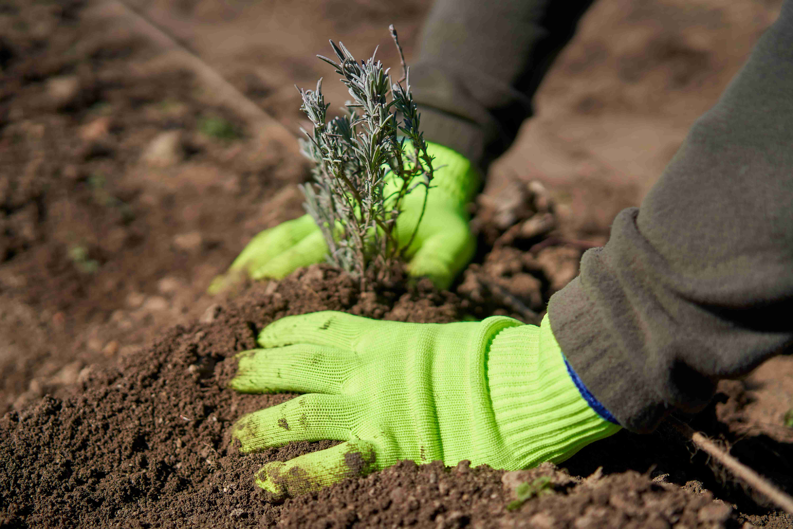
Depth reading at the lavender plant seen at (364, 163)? 0.384 m
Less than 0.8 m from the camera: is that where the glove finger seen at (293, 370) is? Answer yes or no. yes
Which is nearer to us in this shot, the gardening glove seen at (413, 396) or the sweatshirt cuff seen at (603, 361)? the sweatshirt cuff
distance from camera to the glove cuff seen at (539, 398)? 0.345 m
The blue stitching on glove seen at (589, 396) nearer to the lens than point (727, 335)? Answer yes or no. no
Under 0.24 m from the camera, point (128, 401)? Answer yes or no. no
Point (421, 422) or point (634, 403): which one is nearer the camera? point (634, 403)
